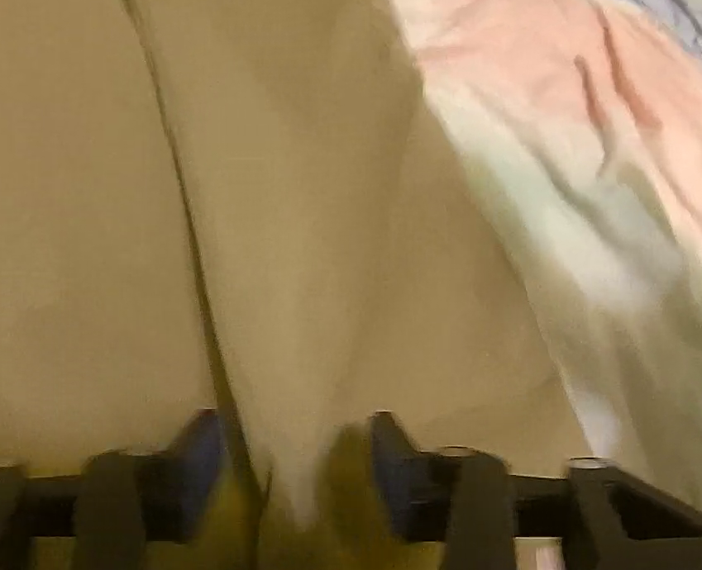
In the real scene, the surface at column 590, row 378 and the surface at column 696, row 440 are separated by 62 millimeters, point to point.
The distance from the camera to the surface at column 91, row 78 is 217 millimeters.
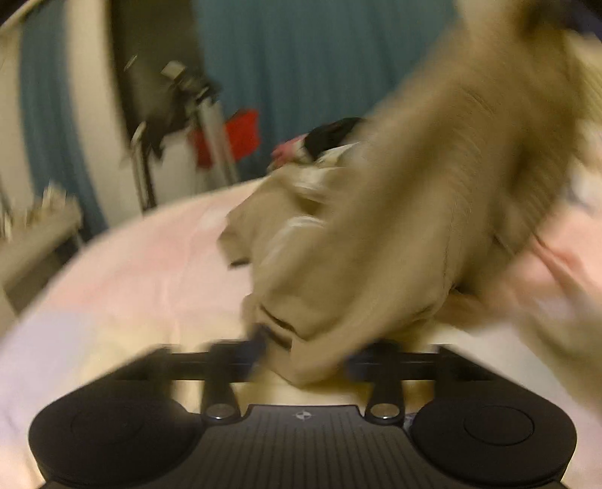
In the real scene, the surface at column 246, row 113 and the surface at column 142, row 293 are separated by 1058 millimeters, point to point.
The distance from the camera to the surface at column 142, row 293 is 263 millimeters.
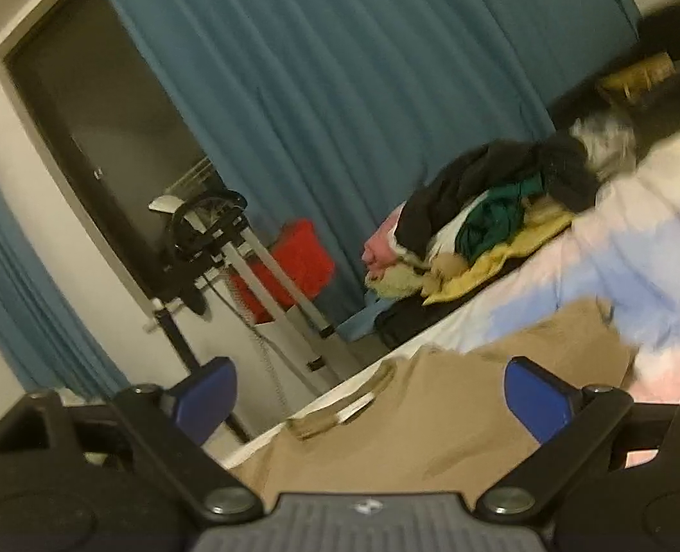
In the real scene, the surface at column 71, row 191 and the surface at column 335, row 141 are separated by 1159 millimeters, point to point.
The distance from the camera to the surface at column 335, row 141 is 1615 millimeters.
